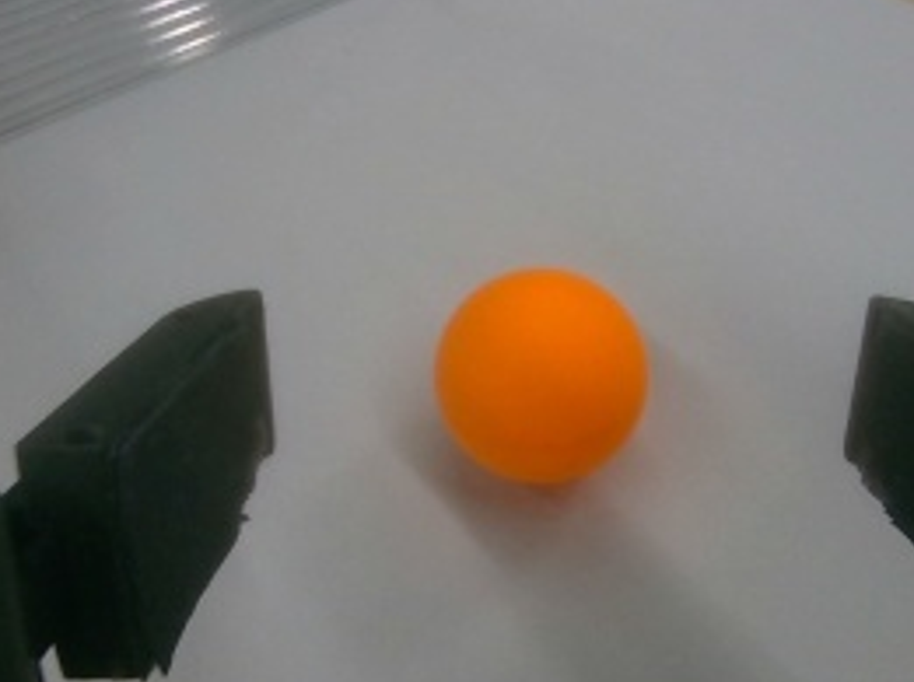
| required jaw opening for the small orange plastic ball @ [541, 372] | 1.5 inches |
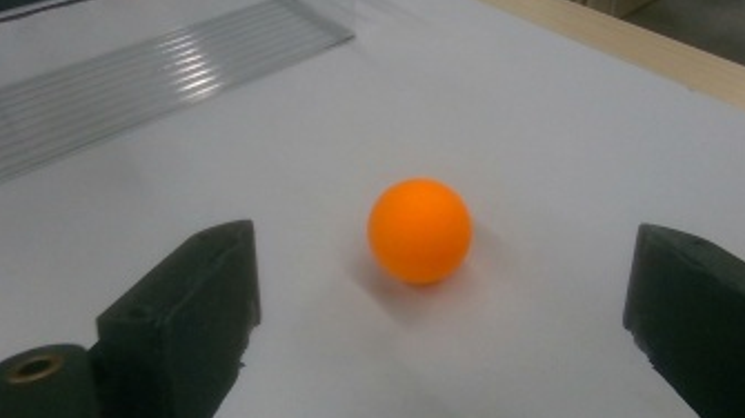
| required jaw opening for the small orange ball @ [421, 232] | 1.5 inches |
